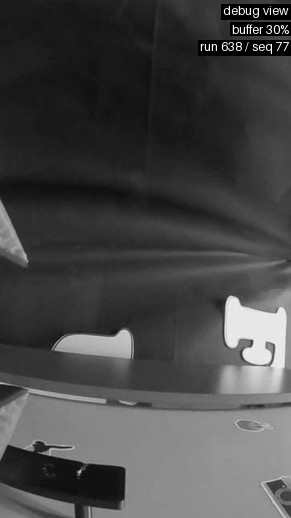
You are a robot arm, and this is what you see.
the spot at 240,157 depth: 46.0 cm
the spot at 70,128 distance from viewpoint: 41.6 cm
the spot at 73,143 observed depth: 45.6 cm
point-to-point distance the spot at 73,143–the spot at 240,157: 36.3 cm
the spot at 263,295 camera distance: 84.4 cm
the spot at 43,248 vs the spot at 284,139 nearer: The spot at 284,139
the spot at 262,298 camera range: 84.1 cm
